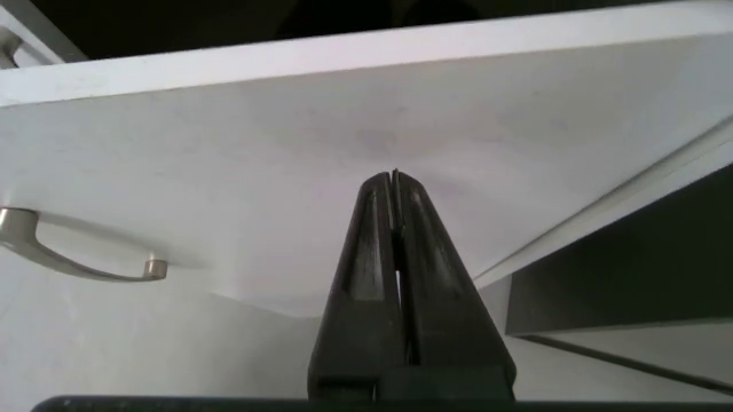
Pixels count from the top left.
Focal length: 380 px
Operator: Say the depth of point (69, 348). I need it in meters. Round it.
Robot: 0.93 m
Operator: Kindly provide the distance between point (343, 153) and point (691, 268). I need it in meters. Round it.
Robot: 0.40 m
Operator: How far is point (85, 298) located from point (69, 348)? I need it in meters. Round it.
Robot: 0.12 m
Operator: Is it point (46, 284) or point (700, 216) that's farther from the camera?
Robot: point (46, 284)
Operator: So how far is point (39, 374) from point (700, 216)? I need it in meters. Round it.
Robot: 1.31 m
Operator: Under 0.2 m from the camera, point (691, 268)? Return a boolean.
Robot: false
